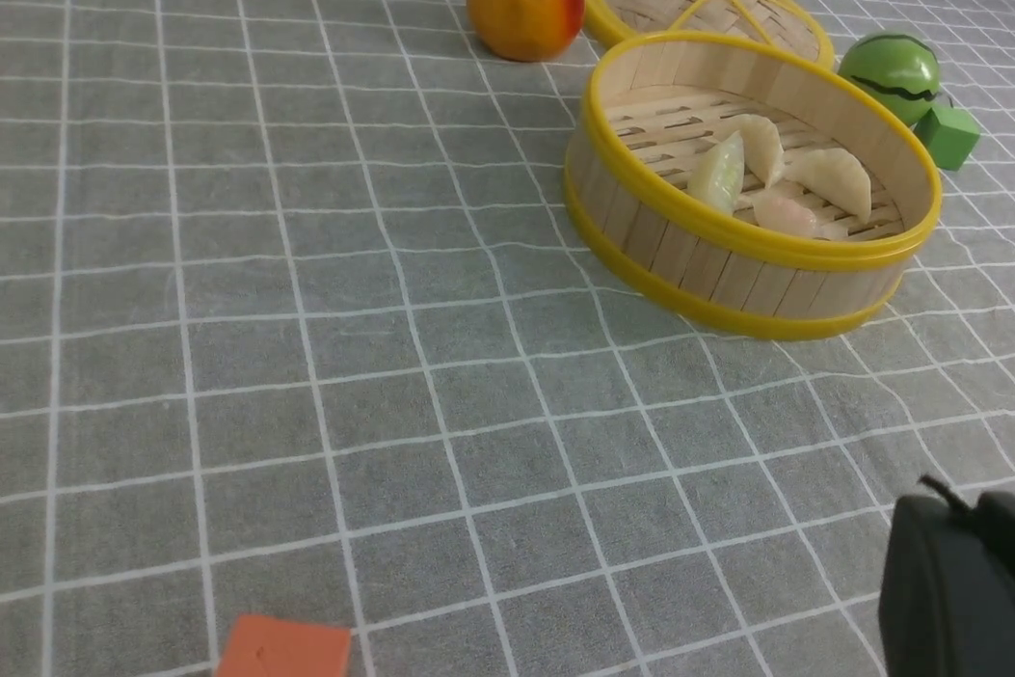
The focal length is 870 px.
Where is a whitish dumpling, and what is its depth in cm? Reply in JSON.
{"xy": [829, 172], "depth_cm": 54.4}
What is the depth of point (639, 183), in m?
0.453
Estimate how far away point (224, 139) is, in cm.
49.1
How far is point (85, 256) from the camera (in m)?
0.404
